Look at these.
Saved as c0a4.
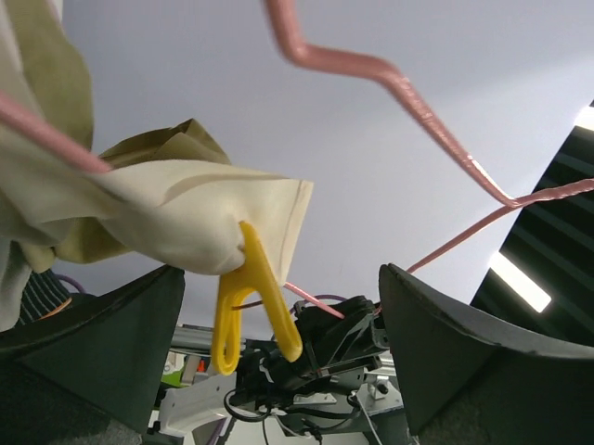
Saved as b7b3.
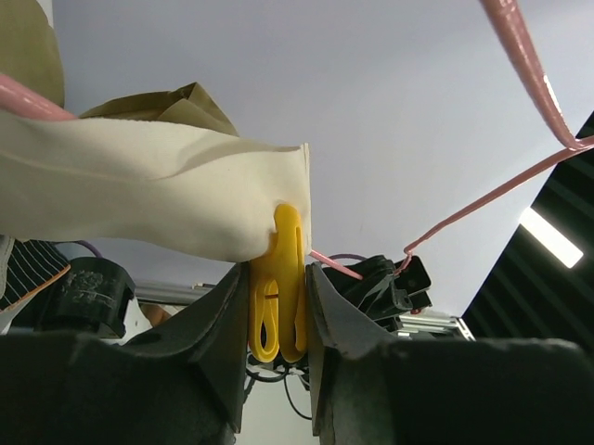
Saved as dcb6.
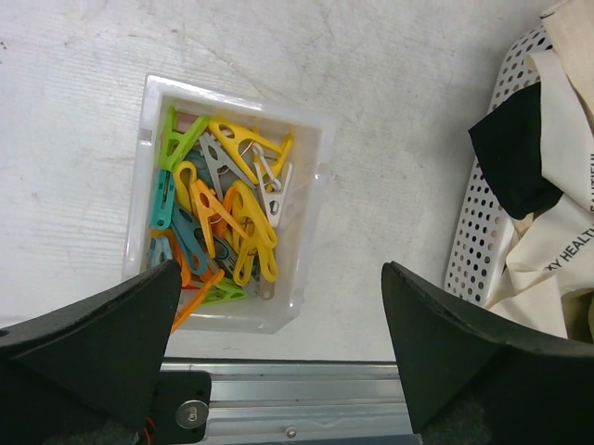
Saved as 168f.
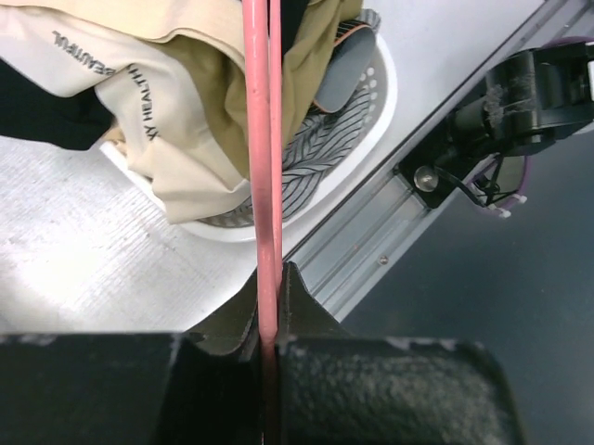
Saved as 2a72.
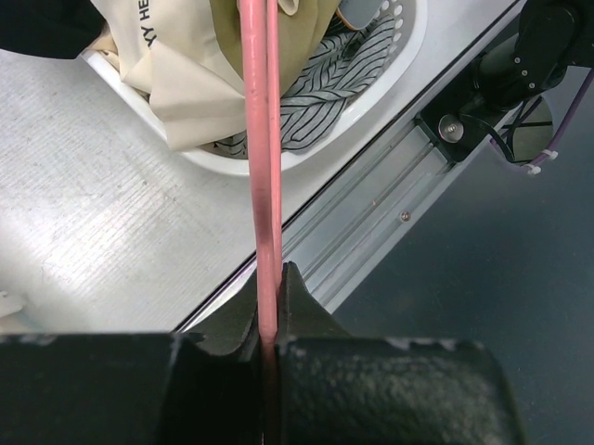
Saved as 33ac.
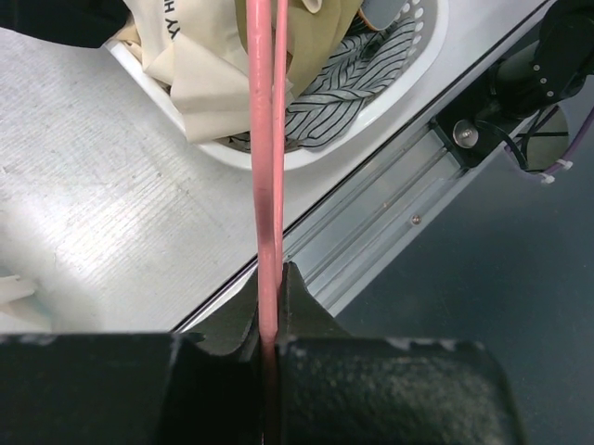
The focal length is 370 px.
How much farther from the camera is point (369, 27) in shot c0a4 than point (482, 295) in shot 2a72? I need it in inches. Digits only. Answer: 7.6
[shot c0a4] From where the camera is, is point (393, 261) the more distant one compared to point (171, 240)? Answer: yes
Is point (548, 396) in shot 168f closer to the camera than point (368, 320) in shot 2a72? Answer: no
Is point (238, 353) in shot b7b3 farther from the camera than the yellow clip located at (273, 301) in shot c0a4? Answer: no
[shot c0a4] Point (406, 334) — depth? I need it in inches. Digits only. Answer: 4.5
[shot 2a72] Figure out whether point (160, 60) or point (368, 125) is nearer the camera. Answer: point (160, 60)
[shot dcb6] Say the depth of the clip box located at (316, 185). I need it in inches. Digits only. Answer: 9.6
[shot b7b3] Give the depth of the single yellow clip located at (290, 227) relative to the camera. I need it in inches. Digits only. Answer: 4.8
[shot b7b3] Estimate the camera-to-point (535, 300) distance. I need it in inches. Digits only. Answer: 87.4
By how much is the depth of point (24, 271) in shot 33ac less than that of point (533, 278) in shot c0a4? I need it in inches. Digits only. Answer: 67.8
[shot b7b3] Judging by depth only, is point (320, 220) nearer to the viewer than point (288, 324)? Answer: no
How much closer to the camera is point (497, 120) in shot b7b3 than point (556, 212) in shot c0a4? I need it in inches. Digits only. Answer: 49.1
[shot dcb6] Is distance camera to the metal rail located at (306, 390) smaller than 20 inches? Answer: yes
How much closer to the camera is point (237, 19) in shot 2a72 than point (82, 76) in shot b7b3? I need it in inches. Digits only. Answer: 12.4
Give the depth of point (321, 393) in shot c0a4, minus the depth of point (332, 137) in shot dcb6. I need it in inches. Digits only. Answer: 9.6
